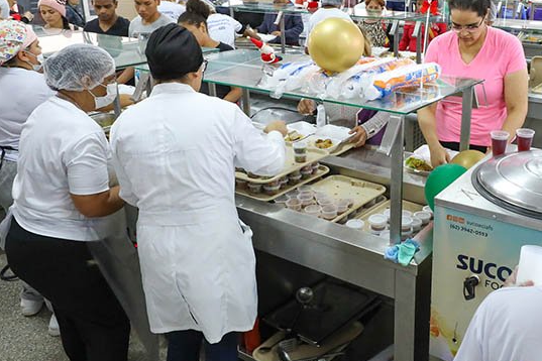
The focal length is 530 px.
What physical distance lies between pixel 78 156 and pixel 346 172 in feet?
3.61

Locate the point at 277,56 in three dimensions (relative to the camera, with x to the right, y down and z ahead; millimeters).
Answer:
(44, -584, 2506)

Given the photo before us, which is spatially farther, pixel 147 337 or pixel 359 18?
pixel 359 18

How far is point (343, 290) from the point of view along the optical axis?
2.69 m

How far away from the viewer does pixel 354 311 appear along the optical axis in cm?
257

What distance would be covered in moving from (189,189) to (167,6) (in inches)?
165

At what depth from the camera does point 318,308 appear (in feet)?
8.54

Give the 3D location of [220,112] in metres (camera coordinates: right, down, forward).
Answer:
(-0.15, -0.23, 1.81)

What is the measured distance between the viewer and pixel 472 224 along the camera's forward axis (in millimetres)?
1472

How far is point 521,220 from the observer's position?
1.34m

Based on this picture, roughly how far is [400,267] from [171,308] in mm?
810

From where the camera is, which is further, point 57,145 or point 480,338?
point 57,145

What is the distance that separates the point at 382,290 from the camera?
1879 mm

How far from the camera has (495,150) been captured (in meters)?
1.66

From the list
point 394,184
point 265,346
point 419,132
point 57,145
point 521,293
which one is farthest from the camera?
point 419,132

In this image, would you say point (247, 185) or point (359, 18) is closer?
point (247, 185)

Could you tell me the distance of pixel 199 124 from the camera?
1.77m

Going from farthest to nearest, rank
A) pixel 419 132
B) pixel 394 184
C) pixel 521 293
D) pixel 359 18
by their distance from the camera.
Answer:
pixel 359 18 > pixel 419 132 > pixel 394 184 > pixel 521 293

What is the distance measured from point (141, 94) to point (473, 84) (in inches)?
62.7

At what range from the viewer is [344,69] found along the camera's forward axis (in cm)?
185

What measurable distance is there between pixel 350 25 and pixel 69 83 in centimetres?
105

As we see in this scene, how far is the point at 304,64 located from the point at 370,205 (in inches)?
25.9

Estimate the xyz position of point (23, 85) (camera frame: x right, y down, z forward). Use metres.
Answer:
(-1.12, -0.47, 2.84)
